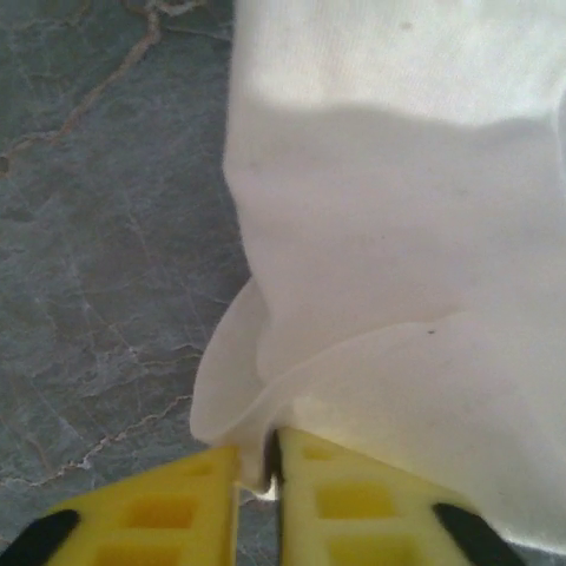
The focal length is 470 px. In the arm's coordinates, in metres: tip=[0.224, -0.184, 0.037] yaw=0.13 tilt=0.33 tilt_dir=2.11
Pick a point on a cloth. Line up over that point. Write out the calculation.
Cloth: at (442, 276)
Going straight down, the gripper lands at: (256, 455)
Error right in the image ≈ 0.040 m
Error up in the image ≈ 0.033 m
Image right, in the arm's axes = (cos(yaw), sin(yaw)) = (cos(0.13), sin(0.13)) = (0.992, 0.130)
Image up, in the arm's axes = (-sin(yaw), cos(yaw)) = (-0.130, 0.992)
Move = error right * image right + error up * image up = 0.040 * (0.992, 0.130) + 0.033 * (-0.130, 0.992) = (0.035, 0.038) m
Goal = tip + move = (0.224, -0.184) + (0.035, 0.038) = (0.259, -0.146) m
Distance to move = sqrt(0.035^2 + 0.038^2) = 0.052 m
Lined up already (within 0.02 m)? 0.052 >= 0.02, so no
